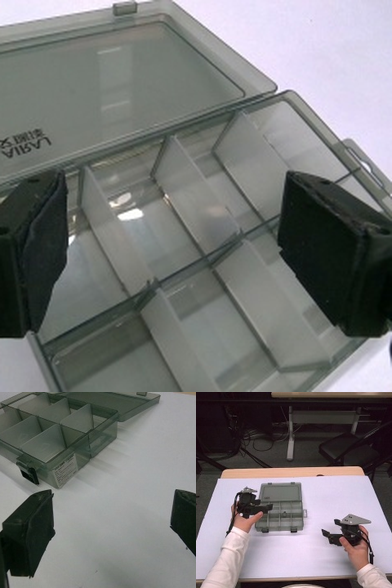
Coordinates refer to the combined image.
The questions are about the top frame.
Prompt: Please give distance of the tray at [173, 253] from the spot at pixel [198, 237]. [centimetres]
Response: 1.6 centimetres.

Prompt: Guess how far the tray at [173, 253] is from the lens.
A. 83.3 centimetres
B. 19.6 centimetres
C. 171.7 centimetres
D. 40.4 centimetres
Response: B. 19.6 centimetres

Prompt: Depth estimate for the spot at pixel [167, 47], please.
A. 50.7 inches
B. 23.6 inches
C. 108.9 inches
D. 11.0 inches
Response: D. 11.0 inches

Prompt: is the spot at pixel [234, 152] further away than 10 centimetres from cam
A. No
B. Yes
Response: B. Yes

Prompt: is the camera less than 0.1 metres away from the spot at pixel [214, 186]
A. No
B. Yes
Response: A. No

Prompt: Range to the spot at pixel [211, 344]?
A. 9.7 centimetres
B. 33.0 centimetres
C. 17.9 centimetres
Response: C. 17.9 centimetres

